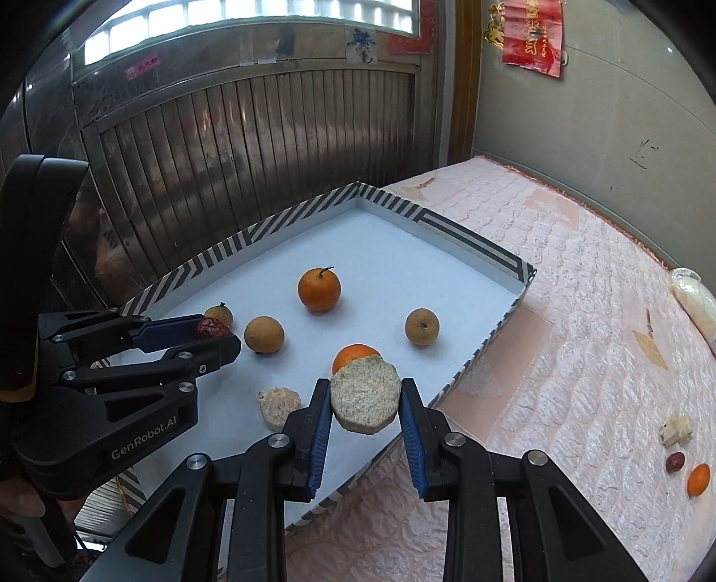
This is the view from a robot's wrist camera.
Q: What's the distance from my viewpoint to the slatted metal door at (251, 170) in centimeters? Just the number.
A: 35.4
Q: What distance is the spot at pixel (349, 421) from the camera at in centimeters? Just the number.
A: 10.4
Q: What's the distance to the pink quilted mattress at (559, 313) from the camera position in centimeters? Just the number.
A: 21.1
Q: From where the camera sits, does the spot at pixel (330, 284) lie nearer than the spot at pixel (320, 460)? Answer yes or no.
A: no
Q: depth from camera for the spot at pixel (347, 327)
I need it in centimeters. Just the number.
A: 20.4
